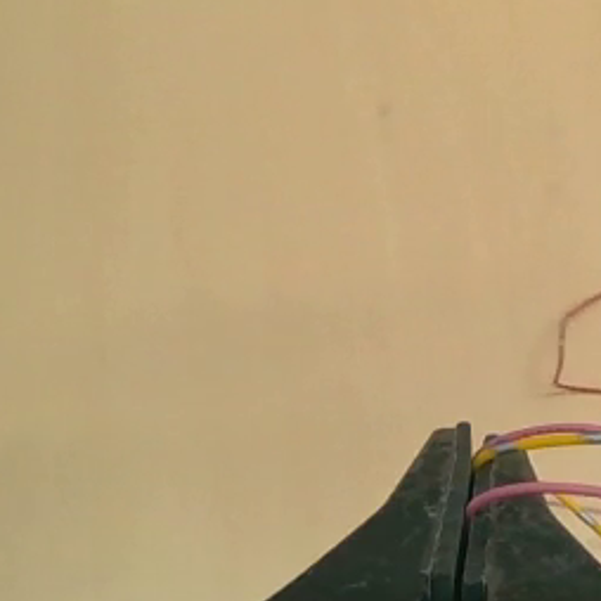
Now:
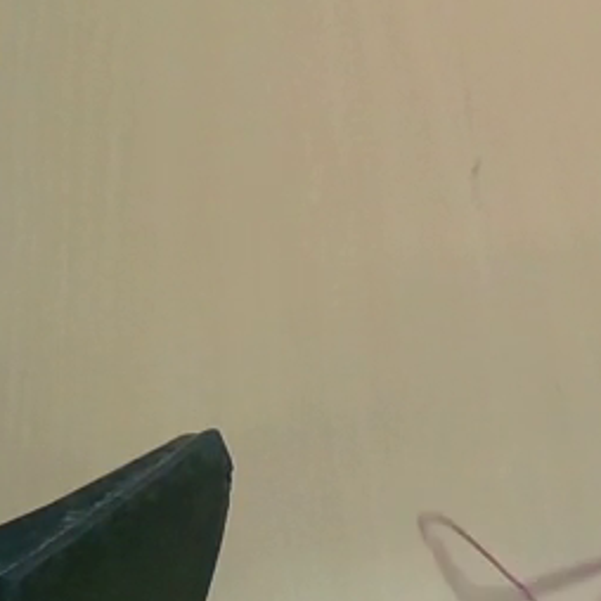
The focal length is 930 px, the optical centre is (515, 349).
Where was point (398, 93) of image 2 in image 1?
[305, 28]
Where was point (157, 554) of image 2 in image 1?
on the gripper
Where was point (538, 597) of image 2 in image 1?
hidden
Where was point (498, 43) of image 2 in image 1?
out of view
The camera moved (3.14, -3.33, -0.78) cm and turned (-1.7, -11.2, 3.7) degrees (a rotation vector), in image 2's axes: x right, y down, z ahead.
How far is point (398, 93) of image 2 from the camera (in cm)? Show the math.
In image 1: (305, 28)
Lens distortion: small
With the camera's turn undone = (305, 28) rotated by (1.7, 11.2, -3.7) degrees = (468, 14)
Disparity in y = 14 − 93 = -79 px
Pixels from centre = 14 − 349 = -335 px
Depth = (focal length × move down − pixels from centre × move ahead) / disparity = (930 × (-3.33) − (-335) × (-0.78)) / (-79) = (-3096.9 − 261.3) / (-79) = -3358.2 / (-79) = 42.5 cm
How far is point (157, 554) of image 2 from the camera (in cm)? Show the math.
In image 1: it moves with the camera, so can't triangulate
Estimated depth ≈ 12.2 cm
